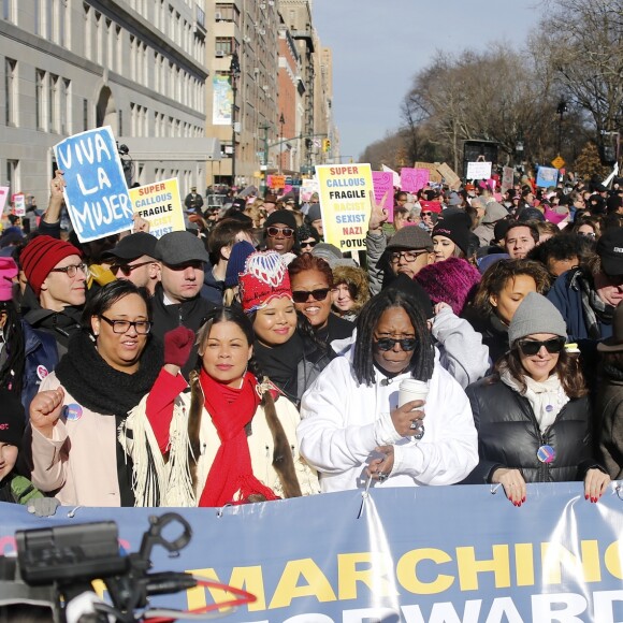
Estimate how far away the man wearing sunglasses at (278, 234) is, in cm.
777.0
